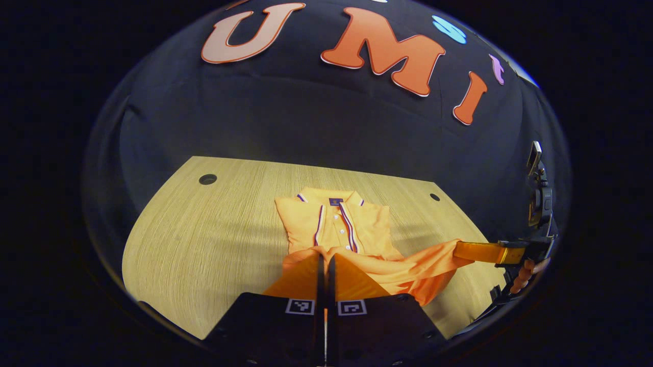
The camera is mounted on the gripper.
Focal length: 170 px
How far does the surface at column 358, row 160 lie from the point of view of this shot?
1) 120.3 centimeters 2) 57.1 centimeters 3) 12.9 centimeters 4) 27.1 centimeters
2
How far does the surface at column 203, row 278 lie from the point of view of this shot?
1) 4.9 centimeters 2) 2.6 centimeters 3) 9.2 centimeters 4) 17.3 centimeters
4
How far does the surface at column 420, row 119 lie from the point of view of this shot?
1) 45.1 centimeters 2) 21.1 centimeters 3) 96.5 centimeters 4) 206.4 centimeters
1
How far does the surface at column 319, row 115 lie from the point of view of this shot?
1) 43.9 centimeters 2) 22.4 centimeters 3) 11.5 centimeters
1
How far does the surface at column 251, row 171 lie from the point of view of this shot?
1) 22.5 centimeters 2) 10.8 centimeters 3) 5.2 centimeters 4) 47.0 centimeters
4
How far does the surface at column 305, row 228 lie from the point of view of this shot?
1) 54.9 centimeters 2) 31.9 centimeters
2
